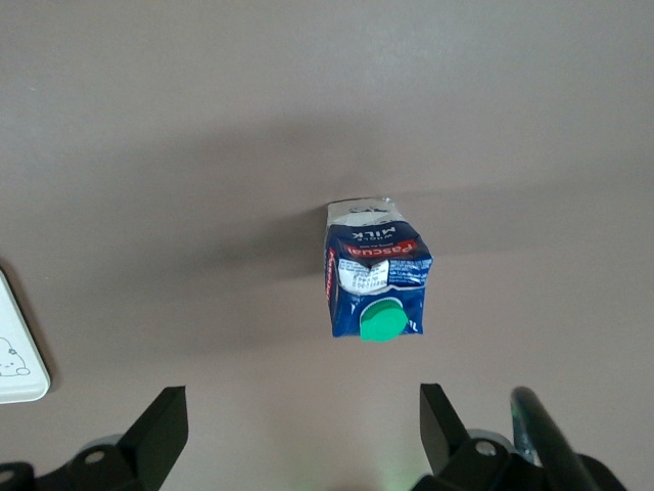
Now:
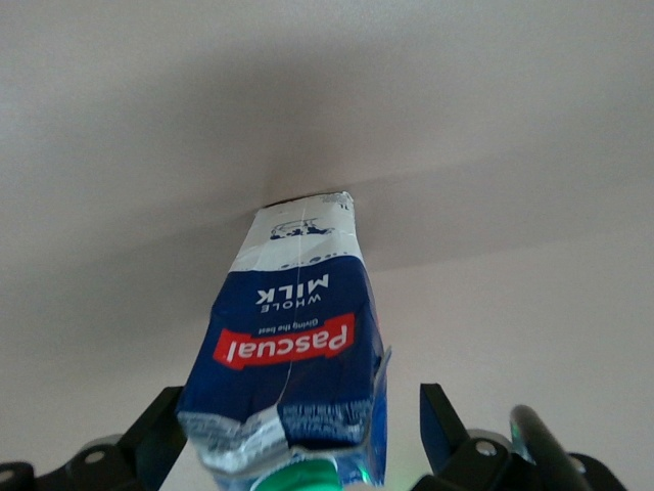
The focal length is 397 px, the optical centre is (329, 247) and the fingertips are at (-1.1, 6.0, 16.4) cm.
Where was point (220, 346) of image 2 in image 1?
[345, 249]
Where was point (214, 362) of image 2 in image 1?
[345, 253]
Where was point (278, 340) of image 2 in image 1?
[372, 249]
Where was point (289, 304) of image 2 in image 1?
[373, 238]
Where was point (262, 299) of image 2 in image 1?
[356, 236]
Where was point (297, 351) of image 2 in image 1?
[384, 253]
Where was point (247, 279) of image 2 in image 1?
[345, 229]
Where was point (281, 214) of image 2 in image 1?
[350, 204]
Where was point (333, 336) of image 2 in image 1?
[403, 247]
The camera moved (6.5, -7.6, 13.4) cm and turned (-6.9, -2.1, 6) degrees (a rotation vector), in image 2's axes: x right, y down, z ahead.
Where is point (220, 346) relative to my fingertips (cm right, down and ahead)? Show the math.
Match in image 1: (345, 249)
Lens distortion: small
With the camera's turn undone = (345, 249) rotated by (6.9, 2.1, -6) degrees = (357, 199)
Shift in y = 199 - 346 = -147 px
Pixels from centre = 199 - 247 = -48 px
Depth = (focal length × move down - pixels from centre × move ahead) / shift = (397 × (-7.6) - (-48) × 13.4) / (-147) = (-3017.2 - (-643.2)) / (-147) = -2374 / (-147) = 16.1 cm
Right of the camera = (x - centre x) × depth / focal length = (220 - 329) × 16.1 / 397 = -4.4 cm
Down from the camera = (y - centre y) × depth / focal length = (346 - 247) × 16.1 / 397 = 4.0 cm
From the fingertips = (right, down, depth) - fingertips = (-4.4, 4.0, 16.1) - (-1.1, 6.0, 16.4) = (-3.3, -2.0, -0.3) cm
Would the fingertips close on that exact spot? no
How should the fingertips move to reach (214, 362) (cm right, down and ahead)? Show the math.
Match in image 1: (345, 253)
Lens distortion: small
With the camera's turn undone = (345, 253) rotated by (6.9, 2.1, -6) degrees = (358, 203)
Shift in y = 203 - 362 = -159 px
Pixels from centre = 203 - 247 = -44 px
Depth = (focal length × move down - pixels from centre × move ahead) / shift = (397 × (-7.6) - (-44) × 13.4) / (-159) = (-3017.2 - (-589.6)) / (-159) = -2427.6 / (-159) = 15.3 cm
Right of the camera = (x - centre x) × depth / focal length = (214 - 329) × 15.3 / 397 = -4.4 cm
Down from the camera = (y - centre y) × depth / focal length = (362 - 247) × 15.3 / 397 = 4.4 cm
From the fingertips = (right, down, depth) - fingertips = (-4.4, 4.4, 15.3) - (-1.1, 6.0, 16.4) = (-3.3, -1.6, -1.1) cm
Would the fingertips close on that exact spot? maybe
